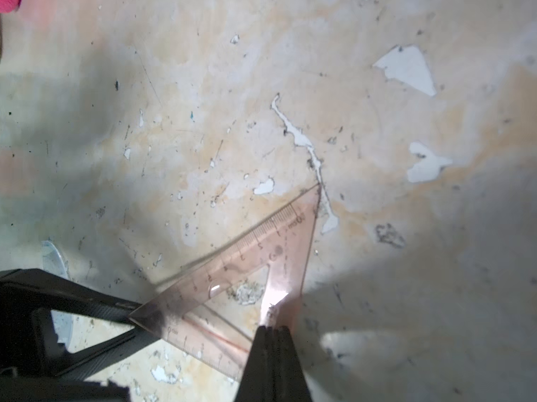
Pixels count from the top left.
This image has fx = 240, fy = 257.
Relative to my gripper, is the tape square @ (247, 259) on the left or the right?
I can't find the tape square in this picture.
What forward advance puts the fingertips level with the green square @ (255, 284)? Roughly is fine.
No green square in view, so I can't say.
